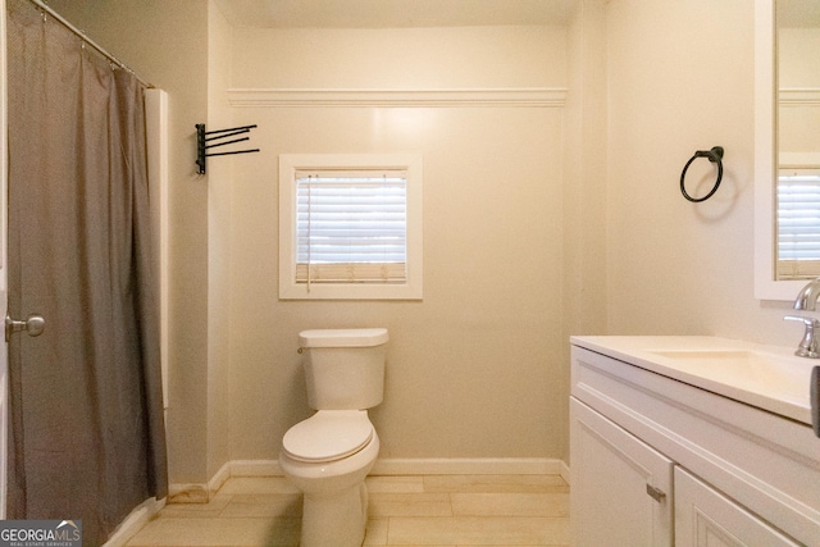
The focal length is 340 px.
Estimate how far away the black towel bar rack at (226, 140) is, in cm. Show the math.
Opposite edges: (195, 150), (260, 150)
True span: about 31.3 cm
Apparent span = 260 - 195 = 65 px
Distance = focal length * true span / apparent span = 340 * 31.3 / 65 = 163.7 cm
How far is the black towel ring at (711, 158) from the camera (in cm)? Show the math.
Opposite edges: (701, 149), (701, 202)
True span: about 17.7 cm
Apparent span = 202 - 149 = 53 px
Distance = focal length * true span / apparent span = 340 * 17.7 / 53 = 113.5 cm
